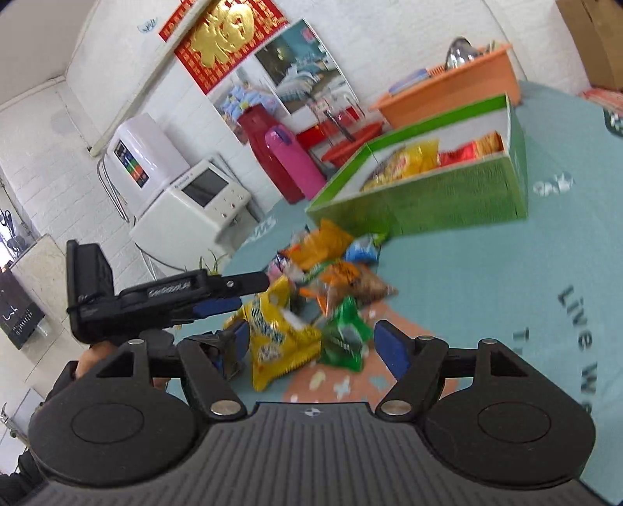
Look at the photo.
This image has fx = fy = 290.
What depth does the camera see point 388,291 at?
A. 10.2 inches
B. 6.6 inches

A

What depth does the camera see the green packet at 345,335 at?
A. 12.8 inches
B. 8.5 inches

B

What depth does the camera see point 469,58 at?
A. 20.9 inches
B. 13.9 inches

B

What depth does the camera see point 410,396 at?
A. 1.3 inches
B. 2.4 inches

B

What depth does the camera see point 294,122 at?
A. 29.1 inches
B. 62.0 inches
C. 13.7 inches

A

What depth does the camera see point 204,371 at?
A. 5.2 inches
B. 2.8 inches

B

